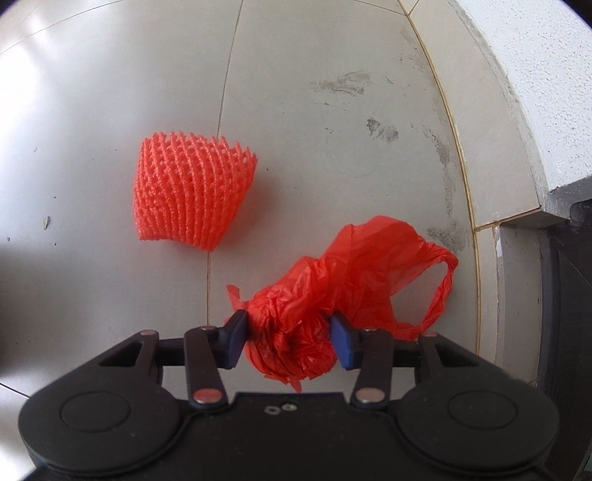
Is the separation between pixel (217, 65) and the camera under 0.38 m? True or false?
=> true
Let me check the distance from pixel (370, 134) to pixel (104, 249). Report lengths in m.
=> 0.266 m
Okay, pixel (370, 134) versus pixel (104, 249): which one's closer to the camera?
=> pixel (104, 249)
